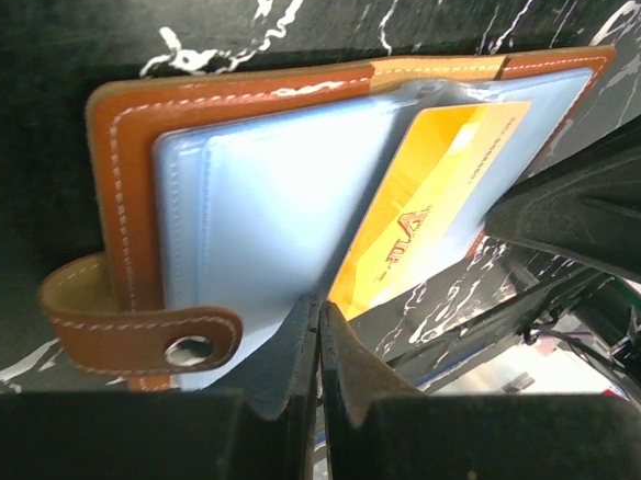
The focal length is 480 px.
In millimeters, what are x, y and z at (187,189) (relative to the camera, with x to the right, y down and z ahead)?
(-25, -10, 89)

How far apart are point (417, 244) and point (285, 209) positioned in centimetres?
6.4

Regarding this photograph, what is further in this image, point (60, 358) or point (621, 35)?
point (621, 35)

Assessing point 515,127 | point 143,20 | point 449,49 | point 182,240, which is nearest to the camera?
point 143,20

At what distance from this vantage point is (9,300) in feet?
0.322

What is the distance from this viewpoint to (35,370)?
0.387 ft

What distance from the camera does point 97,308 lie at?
9.9 cm

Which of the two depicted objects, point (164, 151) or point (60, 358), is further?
point (60, 358)

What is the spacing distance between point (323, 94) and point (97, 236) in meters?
0.055

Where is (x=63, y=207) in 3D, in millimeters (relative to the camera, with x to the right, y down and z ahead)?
(-49, -6, 90)

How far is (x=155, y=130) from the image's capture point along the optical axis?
8.1cm

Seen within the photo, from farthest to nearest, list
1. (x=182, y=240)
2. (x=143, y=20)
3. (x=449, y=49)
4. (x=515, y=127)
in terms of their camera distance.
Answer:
(x=515, y=127), (x=449, y=49), (x=182, y=240), (x=143, y=20)

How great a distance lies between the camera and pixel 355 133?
10.6cm

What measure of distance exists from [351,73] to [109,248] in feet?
0.198

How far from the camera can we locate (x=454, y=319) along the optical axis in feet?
1.020

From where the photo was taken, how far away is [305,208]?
11.4 centimetres

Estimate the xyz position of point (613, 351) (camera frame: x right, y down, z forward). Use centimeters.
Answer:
(29.0, 11.0, 46.1)

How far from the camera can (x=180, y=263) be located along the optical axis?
102 mm

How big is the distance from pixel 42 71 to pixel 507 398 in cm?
7.7

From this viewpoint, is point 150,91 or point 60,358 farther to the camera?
point 60,358

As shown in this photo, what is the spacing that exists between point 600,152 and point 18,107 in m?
0.170

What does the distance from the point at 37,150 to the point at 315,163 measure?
53mm

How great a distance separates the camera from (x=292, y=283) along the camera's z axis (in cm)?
13.3
